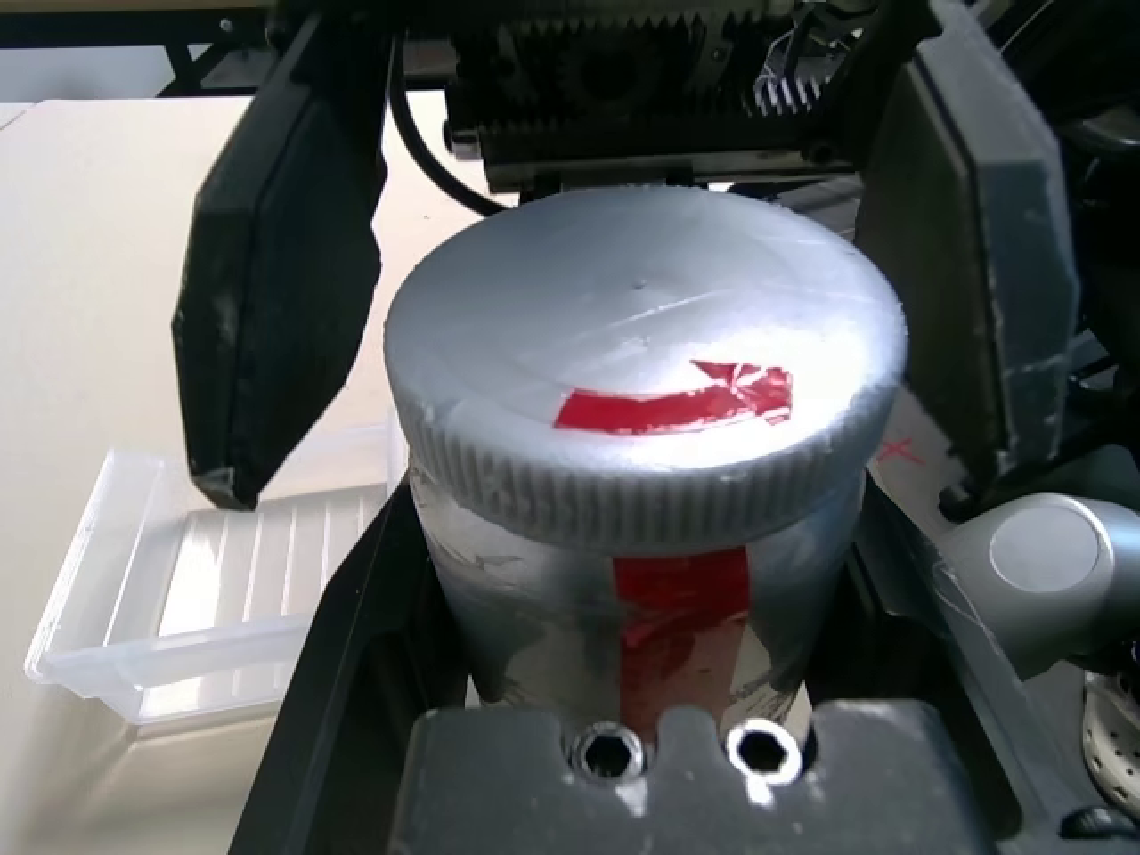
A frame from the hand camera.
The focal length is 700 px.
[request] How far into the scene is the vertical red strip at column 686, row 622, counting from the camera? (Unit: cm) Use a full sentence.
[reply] Along the camera's viewing axis, the vertical red strip at column 686, row 622 is 7.8 centimetres out.
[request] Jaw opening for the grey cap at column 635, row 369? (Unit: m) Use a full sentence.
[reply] The estimated width of the grey cap at column 635, row 369 is 0.056 metres.
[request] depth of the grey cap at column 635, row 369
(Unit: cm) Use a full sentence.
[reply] Seen from the camera, the grey cap at column 635, row 369 lies at a depth of 7.5 centimetres.
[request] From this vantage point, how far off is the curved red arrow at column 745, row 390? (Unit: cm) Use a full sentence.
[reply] Relative to the camera, the curved red arrow at column 745, row 390 sits at a depth of 7.2 centimetres.
